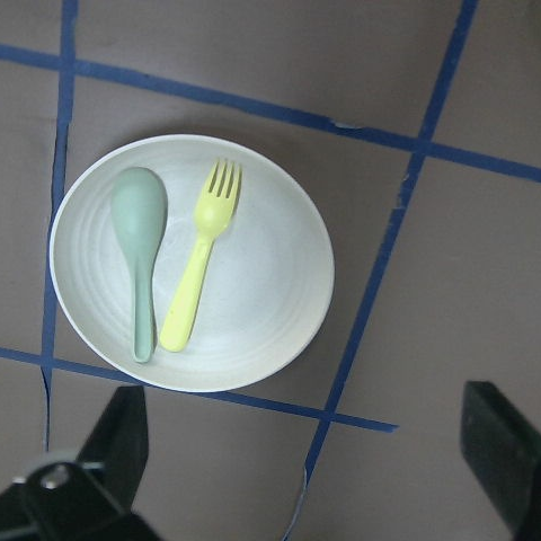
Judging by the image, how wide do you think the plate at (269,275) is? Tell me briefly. Best guess: 199 mm.
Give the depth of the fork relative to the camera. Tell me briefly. Depth: 365 mm.
